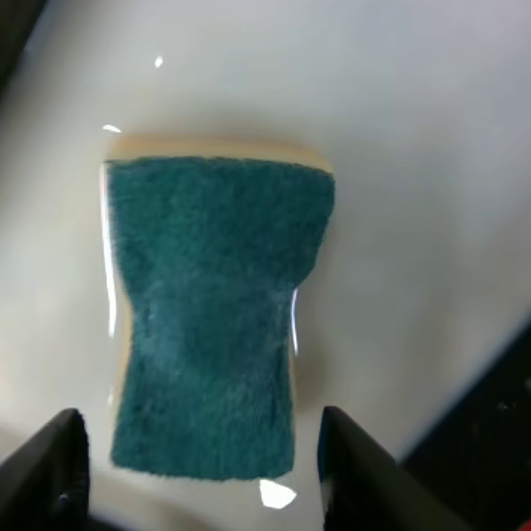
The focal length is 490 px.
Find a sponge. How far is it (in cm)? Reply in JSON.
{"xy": [221, 202], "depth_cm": 11.4}
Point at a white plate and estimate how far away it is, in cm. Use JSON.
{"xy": [485, 103], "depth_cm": 13.5}
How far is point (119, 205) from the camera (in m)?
0.114
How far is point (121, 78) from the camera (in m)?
0.130
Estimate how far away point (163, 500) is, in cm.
17.5
